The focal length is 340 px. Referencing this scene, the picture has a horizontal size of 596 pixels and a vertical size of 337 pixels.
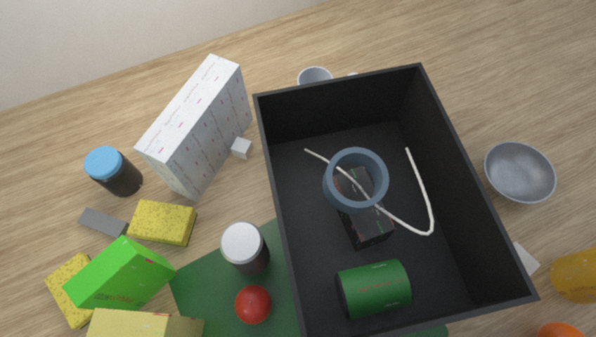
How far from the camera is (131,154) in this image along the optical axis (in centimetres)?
72.3

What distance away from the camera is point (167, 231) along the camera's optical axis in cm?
61.0

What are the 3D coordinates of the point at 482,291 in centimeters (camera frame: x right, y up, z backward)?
(29.1, -19.4, -53.7)

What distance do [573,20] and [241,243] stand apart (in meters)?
0.992

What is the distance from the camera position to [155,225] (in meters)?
0.615

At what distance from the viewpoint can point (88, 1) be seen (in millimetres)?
669

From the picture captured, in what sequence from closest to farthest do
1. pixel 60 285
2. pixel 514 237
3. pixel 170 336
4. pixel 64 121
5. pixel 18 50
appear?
pixel 170 336 → pixel 60 285 → pixel 514 237 → pixel 18 50 → pixel 64 121

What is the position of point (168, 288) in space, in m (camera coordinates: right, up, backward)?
(-0.229, -0.213, -0.601)

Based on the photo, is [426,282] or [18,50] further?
[18,50]

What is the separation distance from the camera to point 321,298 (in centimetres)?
58.5

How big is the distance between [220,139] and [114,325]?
34.8 cm

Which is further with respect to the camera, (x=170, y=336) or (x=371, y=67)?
(x=371, y=67)

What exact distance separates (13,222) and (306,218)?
1.865ft

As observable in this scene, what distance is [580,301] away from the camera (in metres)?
0.555

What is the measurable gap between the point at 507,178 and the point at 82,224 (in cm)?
82.6

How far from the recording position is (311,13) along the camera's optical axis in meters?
0.899

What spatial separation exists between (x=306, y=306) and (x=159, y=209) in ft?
1.041

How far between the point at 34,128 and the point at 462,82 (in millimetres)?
972

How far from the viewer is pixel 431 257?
2.005ft

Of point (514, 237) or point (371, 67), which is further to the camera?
point (371, 67)

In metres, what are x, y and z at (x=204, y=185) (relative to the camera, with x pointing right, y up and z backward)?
(-0.184, -0.034, -0.667)

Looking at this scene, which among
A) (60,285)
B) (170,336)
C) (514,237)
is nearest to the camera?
(170,336)

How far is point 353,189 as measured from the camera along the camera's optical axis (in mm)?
593
